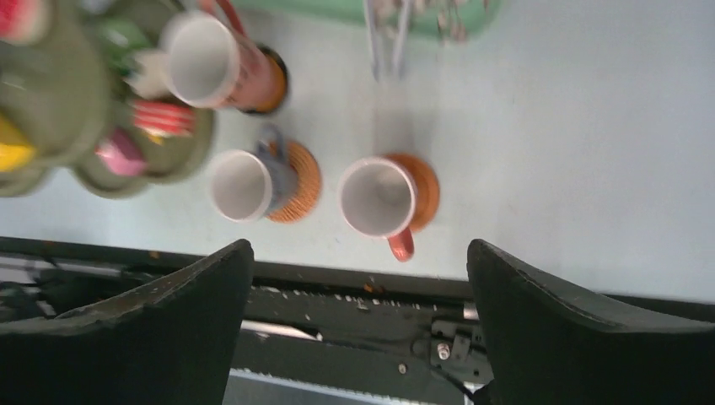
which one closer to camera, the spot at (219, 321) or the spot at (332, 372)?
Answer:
the spot at (219, 321)
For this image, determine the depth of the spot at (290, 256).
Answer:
17.6 inches
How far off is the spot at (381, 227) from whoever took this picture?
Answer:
12.9 inches
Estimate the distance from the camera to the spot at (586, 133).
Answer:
13.5 inches
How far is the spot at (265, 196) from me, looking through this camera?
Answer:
13.4 inches
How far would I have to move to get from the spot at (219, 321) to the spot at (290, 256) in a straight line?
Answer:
13.2 inches
